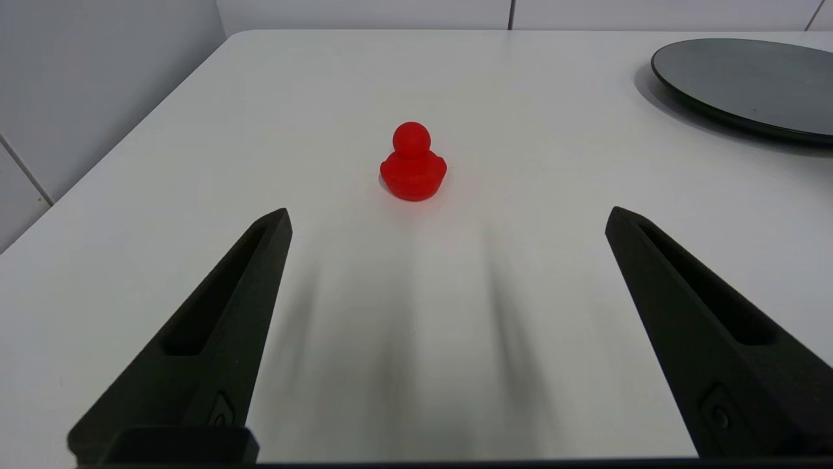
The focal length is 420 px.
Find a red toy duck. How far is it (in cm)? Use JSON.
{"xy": [412, 168], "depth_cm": 27.9}
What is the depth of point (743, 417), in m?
0.07
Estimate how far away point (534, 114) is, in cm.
38.7
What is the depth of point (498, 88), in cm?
43.1
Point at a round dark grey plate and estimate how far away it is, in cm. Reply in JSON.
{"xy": [756, 82], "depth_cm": 42.2}
